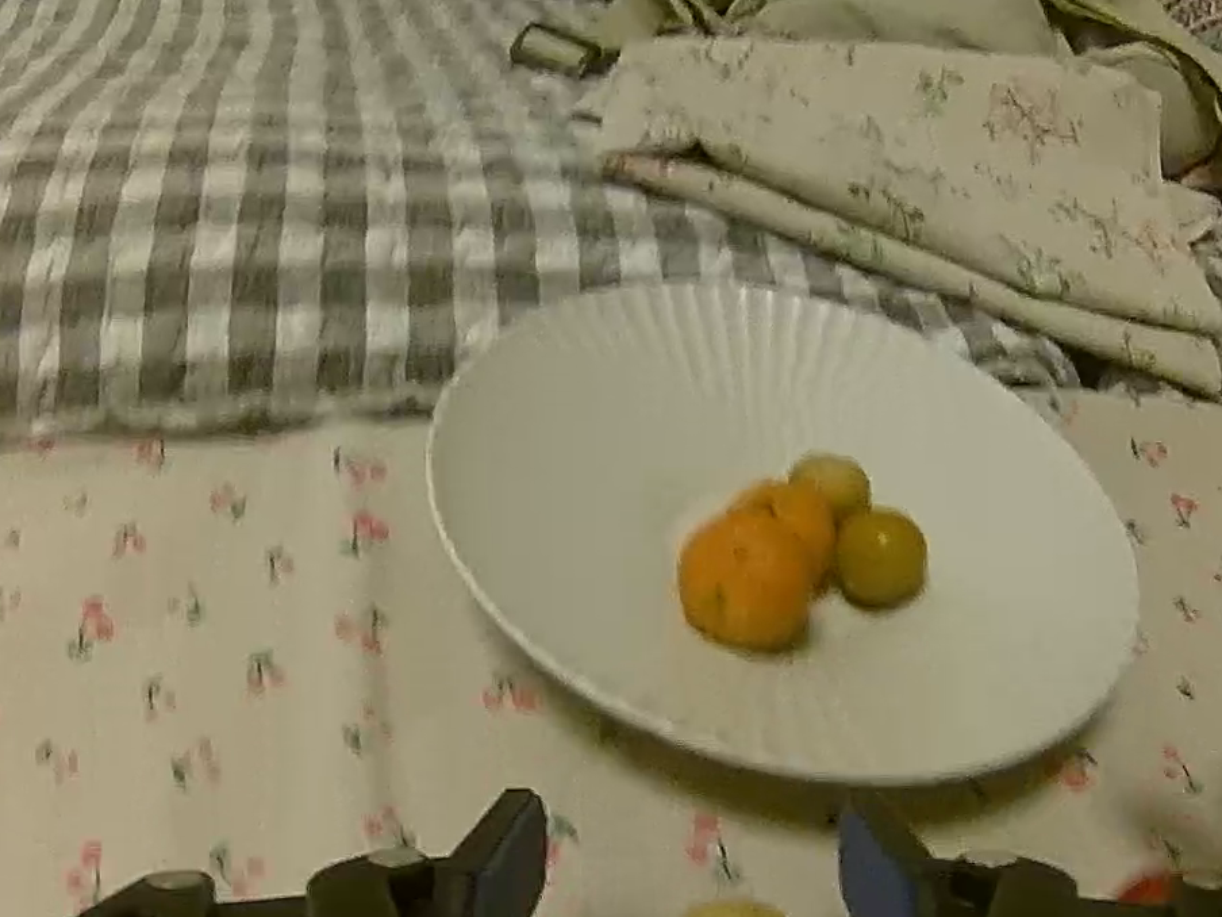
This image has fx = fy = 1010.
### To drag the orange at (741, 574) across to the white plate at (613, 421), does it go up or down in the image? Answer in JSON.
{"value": "up"}

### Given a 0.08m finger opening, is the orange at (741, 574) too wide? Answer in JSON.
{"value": false}

